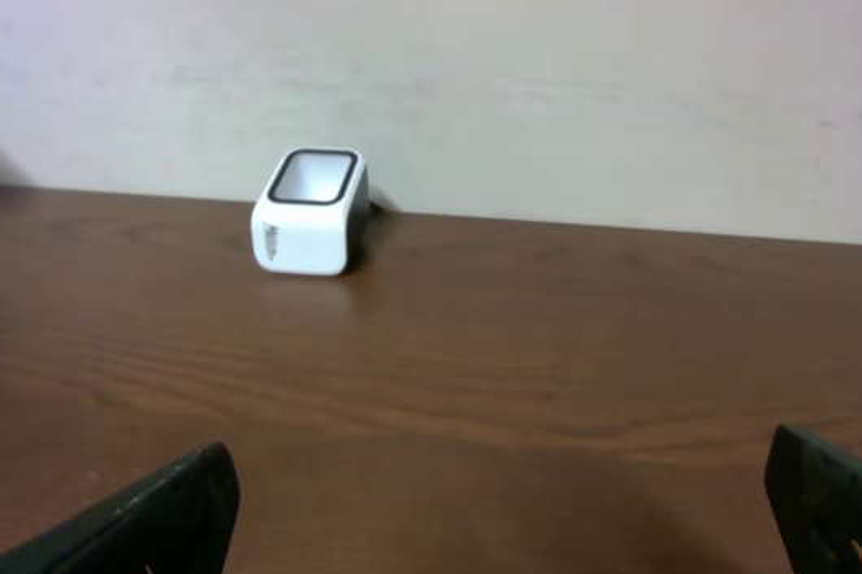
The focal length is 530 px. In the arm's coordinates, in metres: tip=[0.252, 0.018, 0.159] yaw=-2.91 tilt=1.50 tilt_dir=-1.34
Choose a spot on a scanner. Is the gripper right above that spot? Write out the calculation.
Scanner: pixel (313, 215)
Where the gripper would land: below the picture
Offset right in the picture ≈ -0.155 m
Offset up in the picture ≈ 0.368 m
Picture right, in the arm's axes = (cos(yaw), sin(yaw)) = (cos(-2.91), sin(-2.91)) = (-0.973, -0.230)
Picture up, in the arm's axes = (-sin(yaw), cos(yaw)) = (0.230, -0.973)
Move = offset right × picture right + offset up × picture up = -0.155 × (-0.973, -0.230) + 0.368 × (0.230, -0.973) = (0.235, -0.322) m
Goal = tip + move = (0.252, 0.018) + (0.235, -0.322) = (0.487, -0.304) m
Length of the move = √(0.235² + (-0.322)²) = 0.399 m
Lined up (within 0.02 m)? 0.399 ≥ 0.02, so no
